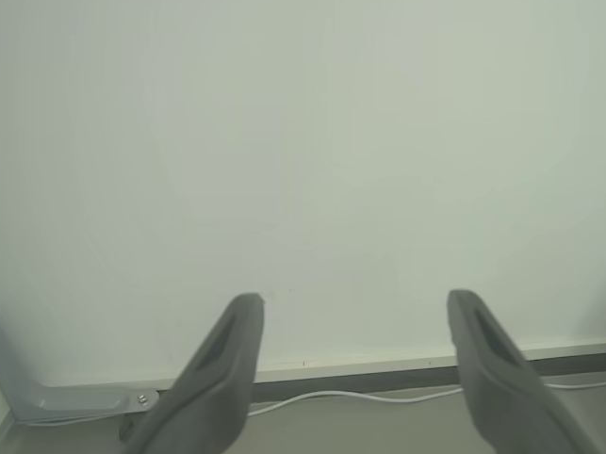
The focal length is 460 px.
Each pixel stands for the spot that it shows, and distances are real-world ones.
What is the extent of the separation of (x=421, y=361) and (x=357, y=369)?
109 millimetres

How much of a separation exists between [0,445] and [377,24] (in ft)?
2.502

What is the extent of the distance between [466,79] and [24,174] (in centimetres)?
54.8

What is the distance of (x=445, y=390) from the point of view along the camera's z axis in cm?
74.8

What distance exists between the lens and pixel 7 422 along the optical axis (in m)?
0.686

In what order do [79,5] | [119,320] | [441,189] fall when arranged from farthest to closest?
[119,320], [441,189], [79,5]

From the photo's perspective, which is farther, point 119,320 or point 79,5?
point 119,320

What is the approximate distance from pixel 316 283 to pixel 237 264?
11.5 cm

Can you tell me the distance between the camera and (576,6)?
510 mm

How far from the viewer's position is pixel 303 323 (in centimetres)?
70.9

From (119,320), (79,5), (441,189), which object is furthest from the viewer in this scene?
(119,320)

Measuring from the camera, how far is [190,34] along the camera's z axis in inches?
21.03

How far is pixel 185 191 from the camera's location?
61.4 cm

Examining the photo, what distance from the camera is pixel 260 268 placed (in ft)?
2.184

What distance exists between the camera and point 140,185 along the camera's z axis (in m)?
0.611

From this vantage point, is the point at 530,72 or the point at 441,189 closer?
the point at 530,72

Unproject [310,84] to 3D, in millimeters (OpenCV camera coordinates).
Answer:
(12, -166, 555)

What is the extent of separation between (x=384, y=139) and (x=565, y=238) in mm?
320

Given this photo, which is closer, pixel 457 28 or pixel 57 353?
pixel 457 28

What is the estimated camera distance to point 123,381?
29.49 inches

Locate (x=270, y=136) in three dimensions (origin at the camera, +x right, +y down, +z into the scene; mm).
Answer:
(-36, -110, 583)

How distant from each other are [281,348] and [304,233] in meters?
0.209

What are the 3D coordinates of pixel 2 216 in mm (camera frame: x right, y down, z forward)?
(-376, -12, 626)
